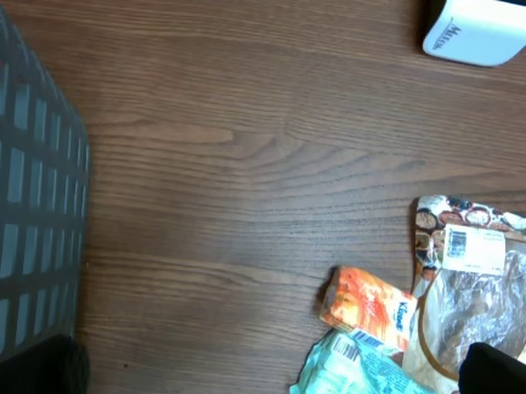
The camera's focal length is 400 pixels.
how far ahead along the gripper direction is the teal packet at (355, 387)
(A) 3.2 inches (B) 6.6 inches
(B) 6.6 inches
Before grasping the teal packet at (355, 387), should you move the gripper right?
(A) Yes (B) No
(A) Yes
